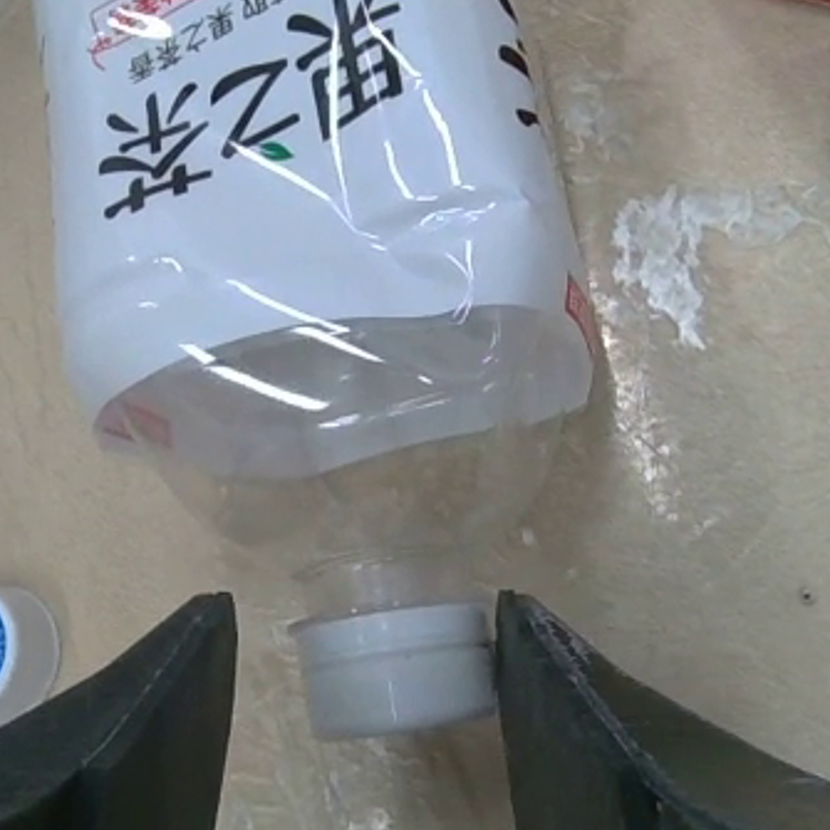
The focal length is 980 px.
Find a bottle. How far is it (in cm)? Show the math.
Location: (325, 310)
Edges: (63, 323), (577, 283)
Size in the image = √((577 - 63)² + (323 - 283)²) = 516 px
True size ≈ 7.3 cm
Depth = focal length × true size / size in the image = 980 × 7.3 / 516 = 13.9 cm
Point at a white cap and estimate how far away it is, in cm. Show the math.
Location: (412, 667)
Edges: (305, 683), (491, 659)
Size in the image = √((491 - 305)² + (683 - 659)²) = 188 px
True size ≈ 2.7 cm
Depth = focal length × true size / size in the image = 980 × 2.7 / 188 = 14.1 cm
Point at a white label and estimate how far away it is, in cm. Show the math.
Location: (303, 137)
Edges: (52, 162), (549, 140)
Size in the image = √((549 - 52)² + (162 - 140)²) = 497 px
True size ≈ 7.5 cm
Depth = focal length × true size / size in the image = 980 × 7.5 / 497 = 14.8 cm
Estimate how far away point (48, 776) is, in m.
0.08
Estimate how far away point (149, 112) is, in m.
0.14
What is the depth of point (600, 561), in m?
0.18
